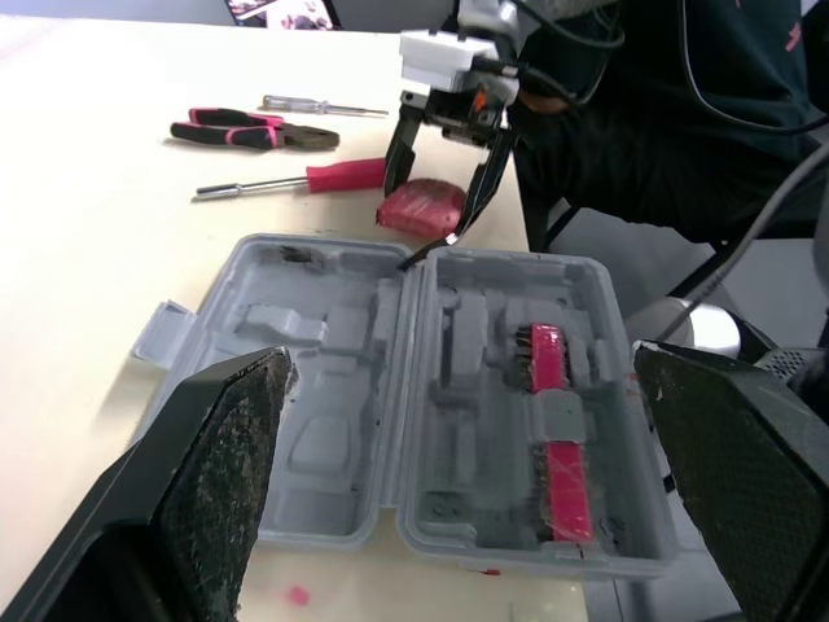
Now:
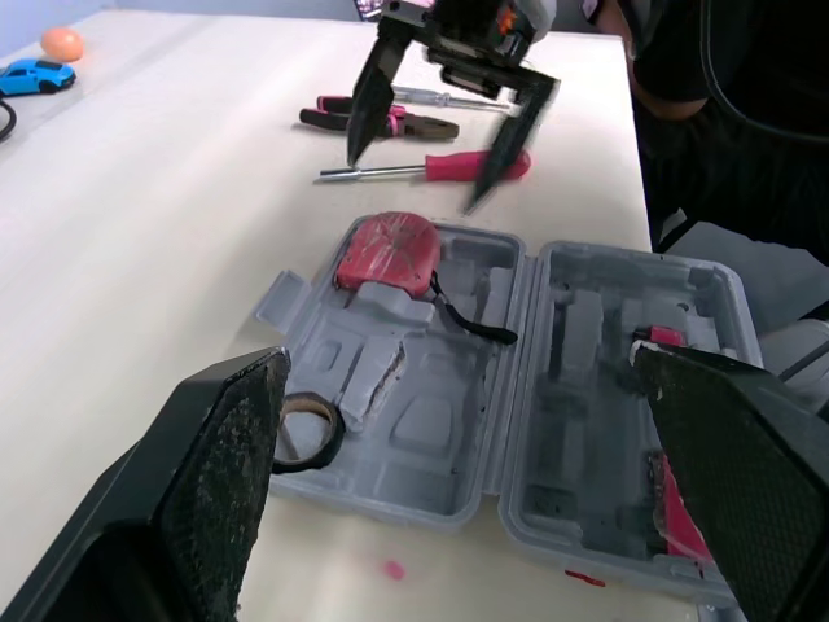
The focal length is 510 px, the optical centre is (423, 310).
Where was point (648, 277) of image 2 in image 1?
[528, 276]
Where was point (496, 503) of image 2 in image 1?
[393, 516]
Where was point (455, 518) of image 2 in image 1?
[355, 537]
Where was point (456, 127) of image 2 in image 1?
[337, 136]
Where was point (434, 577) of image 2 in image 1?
[340, 598]
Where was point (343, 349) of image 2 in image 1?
hidden
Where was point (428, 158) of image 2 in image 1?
[309, 169]
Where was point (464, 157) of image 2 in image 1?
[347, 166]
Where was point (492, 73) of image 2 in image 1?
moved
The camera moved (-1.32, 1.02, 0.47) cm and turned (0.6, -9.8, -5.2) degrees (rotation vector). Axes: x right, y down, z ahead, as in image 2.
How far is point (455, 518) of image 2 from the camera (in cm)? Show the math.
In image 1: (355, 537)
Lens distortion: small
Corrected for the turn = (355, 537) rotated by (-0.6, 9.8, 5.2) degrees = (422, 538)
Disparity in x = 422 - 455 = -33 px
Pixels from centre = 422 - 423 = -1 px
Depth = (focal length * move right - pixels from centre * move ahead) / disparity = (510 * (-1.32) - (-1) * 0.47) / (-33) = (-673.2 - (-0.47)) / (-33) = -672.73 / (-33) = 20.4 cm
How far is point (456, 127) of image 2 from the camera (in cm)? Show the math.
In image 1: (337, 136)
Lens distortion: small
Corrected for the turn = (337, 136) rotated by (-0.6, 9.8, 5.2) degrees = (441, 141)
Disparity in x = 441 - 456 = -15 px
Pixels from centre = 441 - 423 = 18 px
Depth = (focal length * move right - pixels from centre * move ahead) / disparity = (510 * (-1.32) - 18 * 0.47) / (-15) = (-673.2 - 8.46) / (-15) = -681.66 / (-15) = 45.4 cm
